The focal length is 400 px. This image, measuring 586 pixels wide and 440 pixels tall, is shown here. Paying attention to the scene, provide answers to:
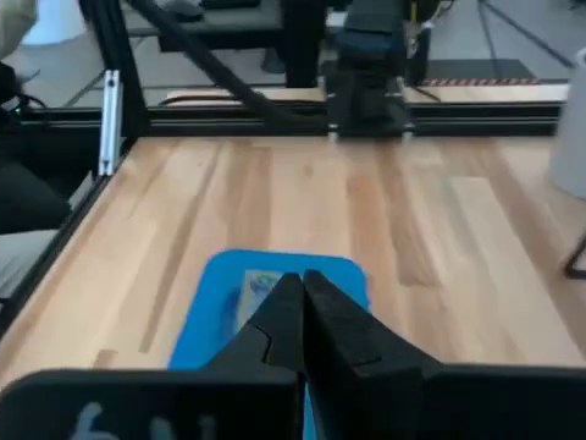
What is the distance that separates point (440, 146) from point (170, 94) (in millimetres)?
465

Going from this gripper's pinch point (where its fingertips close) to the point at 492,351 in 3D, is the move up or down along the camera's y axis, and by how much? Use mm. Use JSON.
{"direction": "down", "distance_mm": 87}

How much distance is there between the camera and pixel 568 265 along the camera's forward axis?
39.2 cm

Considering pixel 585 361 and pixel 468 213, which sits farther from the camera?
pixel 468 213

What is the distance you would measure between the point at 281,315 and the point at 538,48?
11.314 feet

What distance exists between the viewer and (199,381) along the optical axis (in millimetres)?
34

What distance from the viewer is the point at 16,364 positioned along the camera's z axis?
0.32 metres

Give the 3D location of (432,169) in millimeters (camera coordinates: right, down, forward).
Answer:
(181, -66, 536)

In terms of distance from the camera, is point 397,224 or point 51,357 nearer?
point 51,357

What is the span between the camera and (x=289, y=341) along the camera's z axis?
6.8cm

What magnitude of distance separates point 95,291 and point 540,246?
1.491 feet

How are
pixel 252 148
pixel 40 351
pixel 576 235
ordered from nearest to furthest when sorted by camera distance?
pixel 40 351
pixel 576 235
pixel 252 148

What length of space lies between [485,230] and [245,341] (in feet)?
1.43

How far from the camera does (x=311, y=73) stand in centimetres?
95.4

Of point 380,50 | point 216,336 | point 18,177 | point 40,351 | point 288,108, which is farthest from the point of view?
point 18,177

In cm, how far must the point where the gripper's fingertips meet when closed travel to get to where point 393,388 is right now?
6.1

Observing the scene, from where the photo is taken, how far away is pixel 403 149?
0.58 m

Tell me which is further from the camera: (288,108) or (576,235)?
(288,108)

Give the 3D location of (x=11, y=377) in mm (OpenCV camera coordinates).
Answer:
(-236, 132, 311)

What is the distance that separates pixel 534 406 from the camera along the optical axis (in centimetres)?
3.7

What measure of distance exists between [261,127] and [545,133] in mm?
405

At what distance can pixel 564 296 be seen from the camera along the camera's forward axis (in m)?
0.38

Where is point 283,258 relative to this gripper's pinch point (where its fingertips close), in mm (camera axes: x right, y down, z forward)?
(-10, 16, 253)

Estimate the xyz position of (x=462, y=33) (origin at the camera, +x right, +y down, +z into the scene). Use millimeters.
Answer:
(1275, -1414, 3127)

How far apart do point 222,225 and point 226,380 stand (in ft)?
1.41

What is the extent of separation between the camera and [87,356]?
32.8 centimetres

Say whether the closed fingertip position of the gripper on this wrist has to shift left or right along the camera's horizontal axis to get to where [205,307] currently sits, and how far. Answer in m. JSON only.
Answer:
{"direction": "left", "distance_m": 0.072}
